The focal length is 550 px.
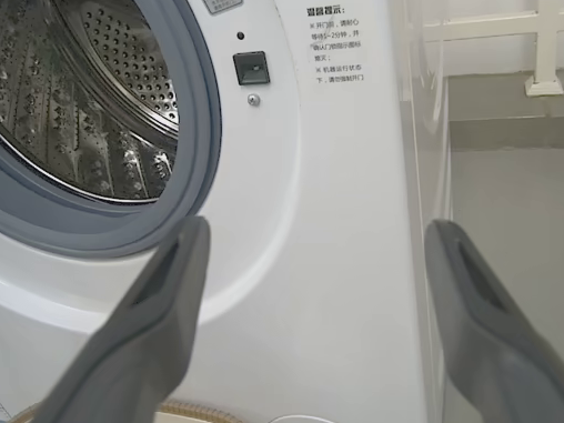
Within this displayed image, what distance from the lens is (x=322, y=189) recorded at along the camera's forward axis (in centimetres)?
36.2

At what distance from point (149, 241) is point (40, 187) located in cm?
16.3

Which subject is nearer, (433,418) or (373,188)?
(373,188)

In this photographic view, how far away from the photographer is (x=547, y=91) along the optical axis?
3.428ft

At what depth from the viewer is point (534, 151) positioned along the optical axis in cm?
104.9

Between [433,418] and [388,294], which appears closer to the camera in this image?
[388,294]

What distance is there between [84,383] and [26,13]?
76.3 cm

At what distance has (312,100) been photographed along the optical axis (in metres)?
0.325

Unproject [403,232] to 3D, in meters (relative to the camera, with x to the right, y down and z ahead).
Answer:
(0.080, 0.015, 0.362)

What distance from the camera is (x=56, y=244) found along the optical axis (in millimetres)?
507

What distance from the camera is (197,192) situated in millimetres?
418

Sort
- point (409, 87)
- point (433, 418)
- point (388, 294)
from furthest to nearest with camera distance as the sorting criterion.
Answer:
point (433, 418) > point (388, 294) > point (409, 87)

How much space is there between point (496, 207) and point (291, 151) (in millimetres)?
665

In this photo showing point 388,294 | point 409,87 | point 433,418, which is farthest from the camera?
point 433,418

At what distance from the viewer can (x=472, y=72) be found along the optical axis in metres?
1.168

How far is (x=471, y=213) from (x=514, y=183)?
0.123m

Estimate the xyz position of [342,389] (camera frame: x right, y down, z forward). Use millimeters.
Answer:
(51, 148, 472)

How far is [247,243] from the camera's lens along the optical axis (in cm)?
43.3

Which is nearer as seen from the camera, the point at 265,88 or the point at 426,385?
the point at 265,88

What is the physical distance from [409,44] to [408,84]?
24 mm

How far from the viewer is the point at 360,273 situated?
0.394 metres

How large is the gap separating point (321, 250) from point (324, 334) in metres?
0.084

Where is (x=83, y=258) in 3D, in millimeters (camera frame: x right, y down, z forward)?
(-180, 43, 510)
